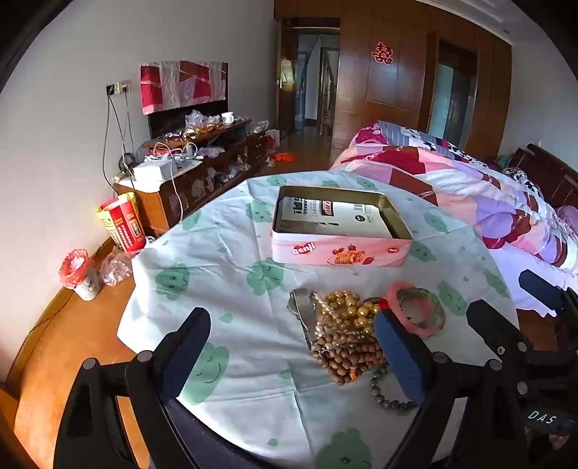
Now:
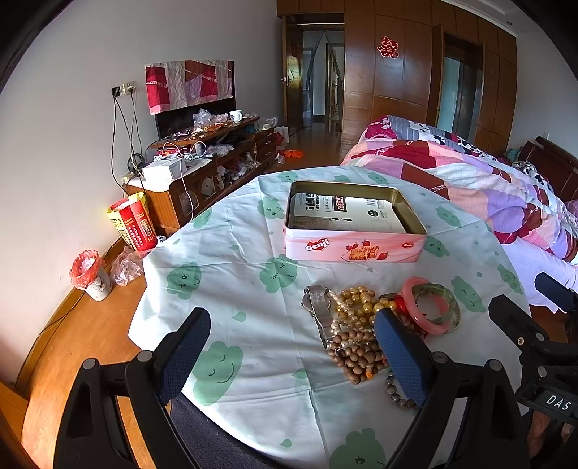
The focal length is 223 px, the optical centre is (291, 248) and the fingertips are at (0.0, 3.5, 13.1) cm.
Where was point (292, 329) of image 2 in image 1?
[277, 331]
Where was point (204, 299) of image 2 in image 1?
[191, 301]
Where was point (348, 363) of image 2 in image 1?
[332, 365]
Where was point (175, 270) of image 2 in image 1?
[163, 271]
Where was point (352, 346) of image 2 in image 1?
[336, 348]
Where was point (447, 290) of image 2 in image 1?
[432, 294]
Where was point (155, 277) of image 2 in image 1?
[144, 278]
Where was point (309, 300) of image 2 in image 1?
[294, 303]
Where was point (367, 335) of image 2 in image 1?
[351, 337]
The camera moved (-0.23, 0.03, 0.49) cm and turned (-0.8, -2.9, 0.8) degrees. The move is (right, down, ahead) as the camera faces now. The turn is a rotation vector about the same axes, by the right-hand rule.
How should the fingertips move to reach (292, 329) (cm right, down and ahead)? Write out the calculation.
Same point in image 1: (277, 331)
Lens distortion: small
Corrected for the turn = (277, 331) rotated by (0.8, 2.9, -0.8) degrees = (289, 327)
Shift in x = 289 - 292 = -3 px, too small to triangulate
Estimated depth ≈ 21.2 cm
Right of the camera ≈ 0.1 cm
Down from the camera ≈ 8.1 cm
From the fingertips = (right, down, depth) - fingertips = (0.1, 8.1, 21.2) - (0.0, 3.5, 13.1) = (0.1, 4.6, 8.1) cm
Between the fingers? no
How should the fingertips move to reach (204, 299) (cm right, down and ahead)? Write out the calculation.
Same point in image 1: (191, 301)
Lens distortion: small
Corrected for the turn = (191, 301) rotated by (0.8, 2.9, -0.8) degrees = (205, 298)
Shift in x = 205 - 204 = 1 px, too small to triangulate
Estimated depth ≈ 22.2 cm
Right of the camera ≈ -9.4 cm
Down from the camera ≈ 5.5 cm
From the fingertips = (right, down, depth) - fingertips = (-9.4, 5.5, 22.2) - (0.0, 3.5, 13.1) = (-9.4, 2.0, 9.1) cm
Between the fingers? no
